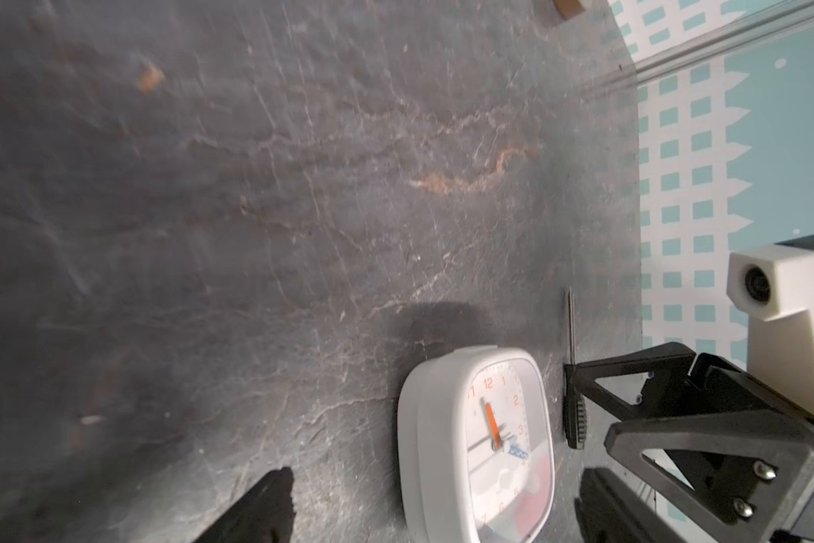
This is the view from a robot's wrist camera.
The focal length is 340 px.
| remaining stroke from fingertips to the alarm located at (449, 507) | 2.8 cm. |
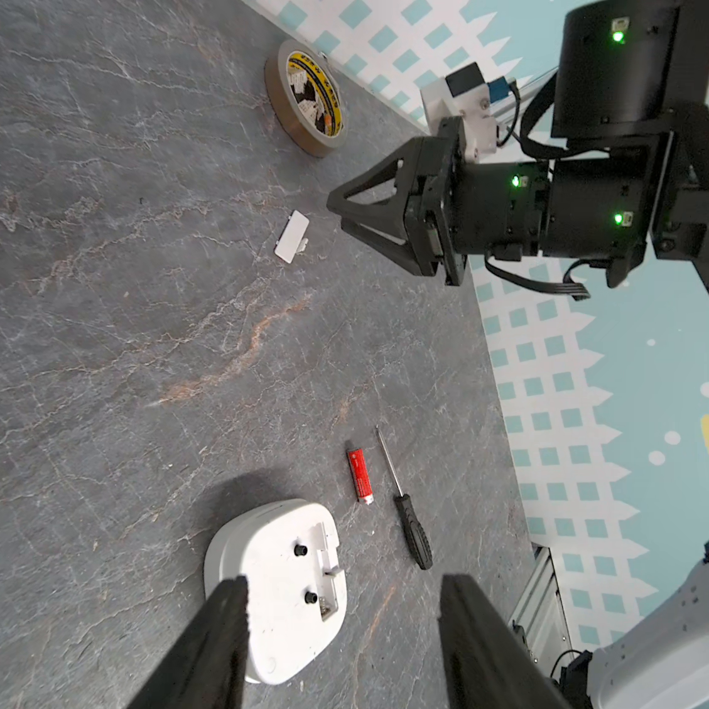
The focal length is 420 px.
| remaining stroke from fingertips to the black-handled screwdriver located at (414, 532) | 24.8 cm. |
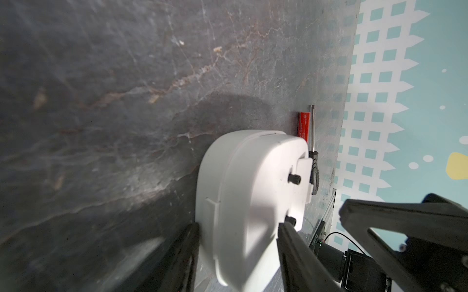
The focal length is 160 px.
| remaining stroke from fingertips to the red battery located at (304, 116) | 13.7 cm. |
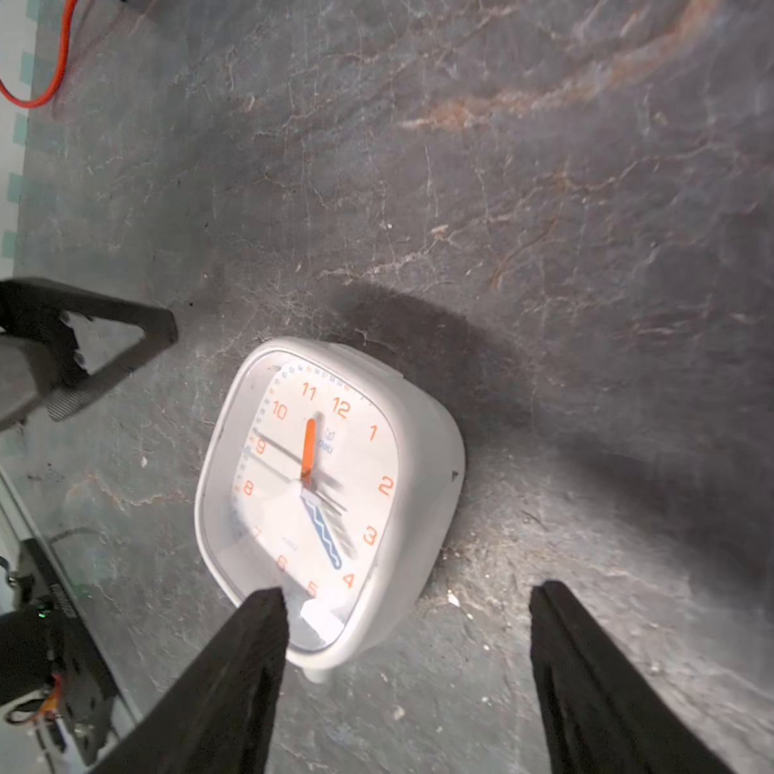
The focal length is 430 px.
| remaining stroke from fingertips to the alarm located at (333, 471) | 5.6 cm. |
